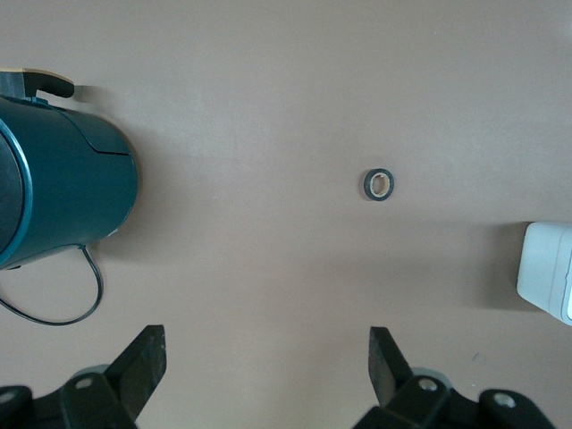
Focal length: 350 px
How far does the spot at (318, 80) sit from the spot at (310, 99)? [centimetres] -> The actual distance between the spot at (310, 99) and the spot at (318, 80) is close to 3.4 centimeters.
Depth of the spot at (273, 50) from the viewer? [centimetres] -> Measured from the camera, the spot at (273, 50) is 58.7 centimeters away.
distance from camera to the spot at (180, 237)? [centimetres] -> From the viewpoint of this photo, the spot at (180, 237) is 63.0 centimeters away.
